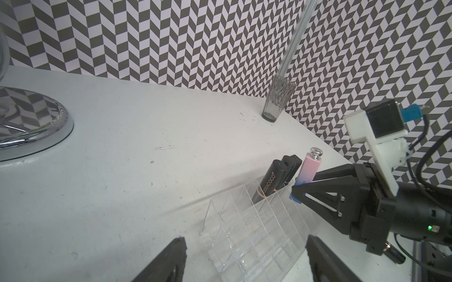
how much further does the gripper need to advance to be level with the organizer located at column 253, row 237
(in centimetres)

9 centimetres more.

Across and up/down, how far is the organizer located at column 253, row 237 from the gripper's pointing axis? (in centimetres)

Shift 2 centimetres to the right and 13 centimetres down.

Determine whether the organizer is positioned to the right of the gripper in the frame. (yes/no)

yes

